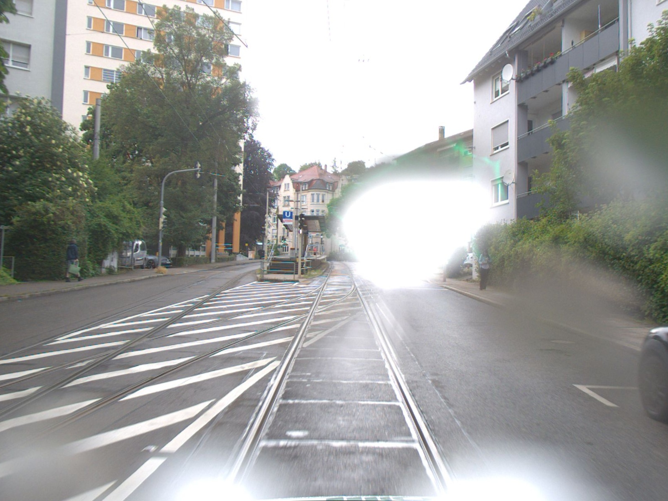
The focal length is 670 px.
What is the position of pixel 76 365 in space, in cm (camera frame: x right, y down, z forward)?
(-328, 140, 864)

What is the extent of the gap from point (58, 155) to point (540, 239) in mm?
21393

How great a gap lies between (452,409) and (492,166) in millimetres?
31154

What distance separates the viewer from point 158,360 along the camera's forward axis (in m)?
9.12

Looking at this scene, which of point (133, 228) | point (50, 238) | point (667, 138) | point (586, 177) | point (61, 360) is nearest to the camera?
point (61, 360)

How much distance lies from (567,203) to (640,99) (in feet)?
21.1

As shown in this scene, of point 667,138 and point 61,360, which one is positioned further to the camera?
point 667,138

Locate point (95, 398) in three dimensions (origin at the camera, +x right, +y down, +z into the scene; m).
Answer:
(-2.39, 1.42, 6.80)

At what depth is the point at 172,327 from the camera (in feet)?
43.0

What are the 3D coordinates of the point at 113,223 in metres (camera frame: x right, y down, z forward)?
(-10.82, -1.24, 33.29)

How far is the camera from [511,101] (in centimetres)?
3468

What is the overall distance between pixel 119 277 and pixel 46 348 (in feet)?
74.7

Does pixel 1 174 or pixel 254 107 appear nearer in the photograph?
pixel 1 174

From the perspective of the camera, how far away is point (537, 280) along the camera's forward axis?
2437 cm

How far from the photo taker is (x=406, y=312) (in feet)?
58.5

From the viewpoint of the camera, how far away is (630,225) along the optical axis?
16.2 metres

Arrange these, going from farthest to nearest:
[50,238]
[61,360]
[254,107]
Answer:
[254,107] > [50,238] > [61,360]

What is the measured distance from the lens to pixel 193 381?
7.80m

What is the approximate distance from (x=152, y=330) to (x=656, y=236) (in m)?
10.7

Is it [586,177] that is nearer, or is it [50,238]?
[586,177]

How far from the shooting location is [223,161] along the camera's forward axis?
5271cm

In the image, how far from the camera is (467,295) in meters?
25.7

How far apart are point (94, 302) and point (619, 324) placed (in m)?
13.7
